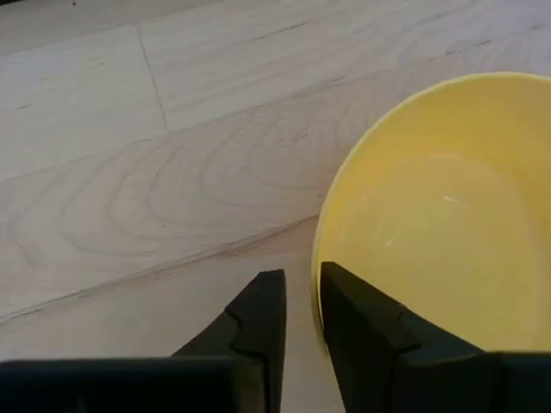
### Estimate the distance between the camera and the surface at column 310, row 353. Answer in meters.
About 0.145 m

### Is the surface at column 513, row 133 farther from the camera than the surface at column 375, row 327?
Yes

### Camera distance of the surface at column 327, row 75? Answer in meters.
About 0.156 m

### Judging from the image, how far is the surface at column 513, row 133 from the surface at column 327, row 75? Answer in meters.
About 0.072 m

